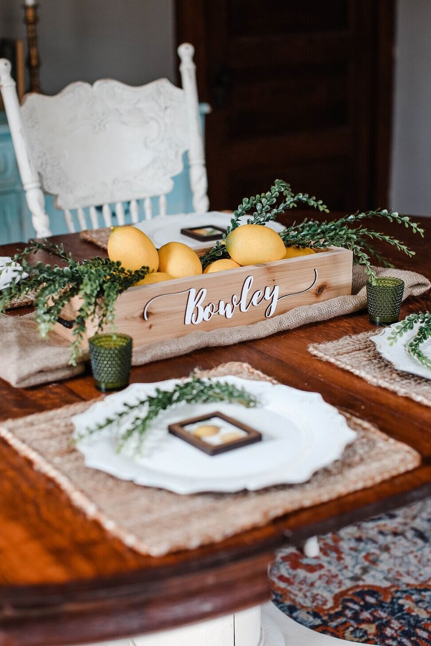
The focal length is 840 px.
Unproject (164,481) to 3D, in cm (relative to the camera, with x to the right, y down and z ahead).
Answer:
(-5, 15, 79)

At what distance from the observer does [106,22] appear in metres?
3.31

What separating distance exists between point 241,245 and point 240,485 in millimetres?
548

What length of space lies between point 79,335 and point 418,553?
4.11 feet

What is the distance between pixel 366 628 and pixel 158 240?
889 mm

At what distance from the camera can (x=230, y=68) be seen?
355 cm

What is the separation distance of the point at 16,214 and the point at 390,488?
215cm

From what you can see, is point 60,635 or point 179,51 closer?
point 60,635

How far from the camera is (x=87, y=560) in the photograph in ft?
2.31

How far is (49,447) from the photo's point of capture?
0.88 m

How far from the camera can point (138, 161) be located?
2.12 metres

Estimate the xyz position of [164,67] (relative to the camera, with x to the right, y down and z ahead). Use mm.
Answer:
(-210, -1063, 3470)

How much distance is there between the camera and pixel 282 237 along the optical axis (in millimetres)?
1344

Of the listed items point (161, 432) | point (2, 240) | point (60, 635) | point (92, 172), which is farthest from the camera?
point (2, 240)

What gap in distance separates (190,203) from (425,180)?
1.61 meters

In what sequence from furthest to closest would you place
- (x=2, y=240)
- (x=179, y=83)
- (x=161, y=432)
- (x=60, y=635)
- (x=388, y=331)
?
(x=179, y=83)
(x=2, y=240)
(x=388, y=331)
(x=161, y=432)
(x=60, y=635)

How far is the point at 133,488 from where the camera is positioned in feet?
2.62

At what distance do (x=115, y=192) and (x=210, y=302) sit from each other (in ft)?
3.18

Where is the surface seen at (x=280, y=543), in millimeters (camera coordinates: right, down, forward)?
(56, 192, 738)

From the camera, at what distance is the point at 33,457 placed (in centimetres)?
86

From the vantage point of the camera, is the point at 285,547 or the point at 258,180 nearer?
the point at 285,547

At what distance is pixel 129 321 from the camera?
1145mm

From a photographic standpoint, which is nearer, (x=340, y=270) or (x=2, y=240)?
(x=340, y=270)
